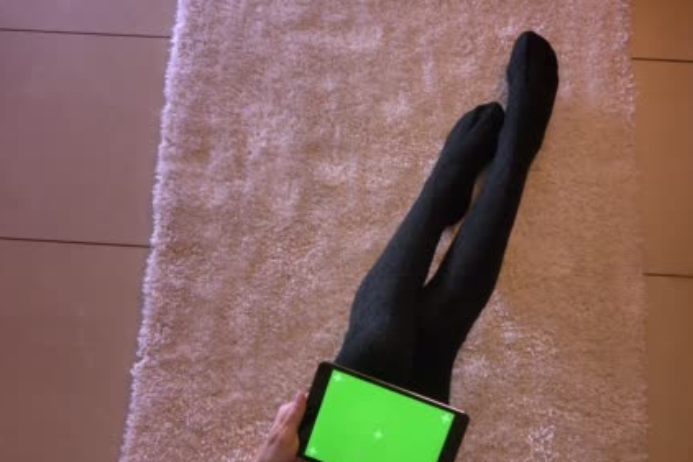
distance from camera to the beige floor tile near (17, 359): 1.6 meters
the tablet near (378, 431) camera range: 1.3 meters
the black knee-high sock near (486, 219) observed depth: 1.5 meters
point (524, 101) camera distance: 1.6 meters
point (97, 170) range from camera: 1.7 meters
